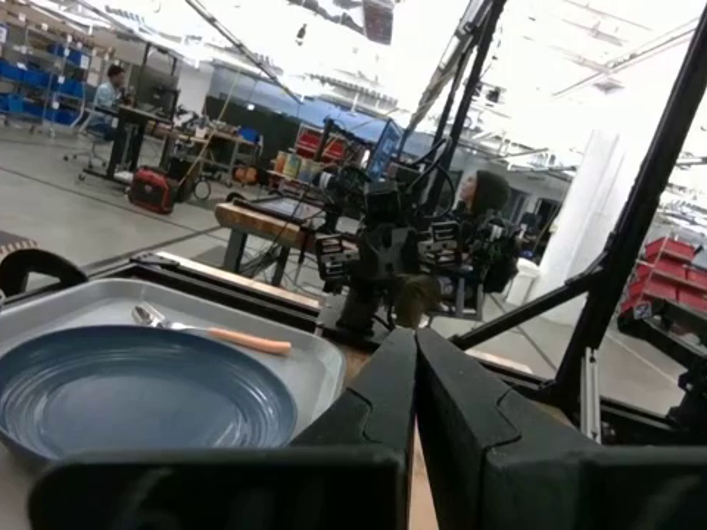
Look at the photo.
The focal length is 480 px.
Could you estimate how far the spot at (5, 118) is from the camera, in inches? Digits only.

205.3

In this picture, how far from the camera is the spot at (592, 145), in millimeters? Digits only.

4589

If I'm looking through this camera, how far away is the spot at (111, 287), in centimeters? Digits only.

65.4

